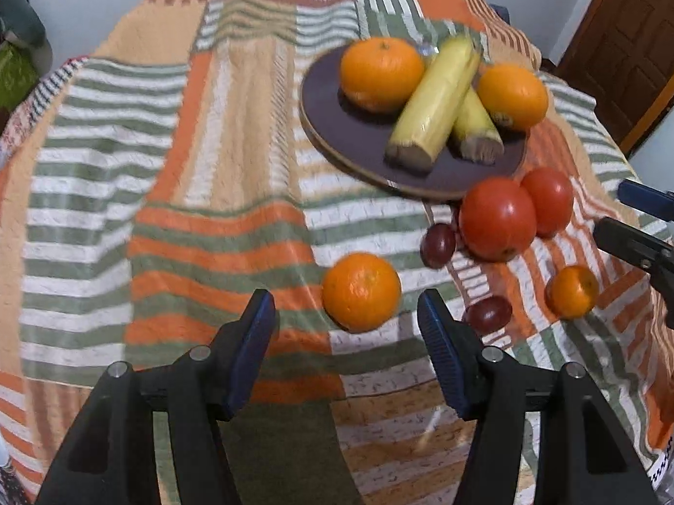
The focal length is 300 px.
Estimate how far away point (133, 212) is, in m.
0.154
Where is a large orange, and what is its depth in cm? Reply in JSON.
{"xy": [380, 70], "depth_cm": 19.0}
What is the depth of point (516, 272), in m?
0.162
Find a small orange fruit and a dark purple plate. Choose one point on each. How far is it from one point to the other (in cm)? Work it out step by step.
Small orange fruit: at (361, 288), depth ≈ 13.0 cm
Dark purple plate: at (350, 134), depth ≈ 20.7 cm
Gap in the image plane ≈ 9.1 cm
Depth gap = 20.7 − 13.0 = 7.7 cm
Distance = √(gap in the image plane² + depth gap²) = √(9.1² + 7.7²) = 11.9 cm
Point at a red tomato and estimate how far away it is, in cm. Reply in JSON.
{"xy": [496, 211], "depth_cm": 14.4}
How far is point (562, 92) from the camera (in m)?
0.282
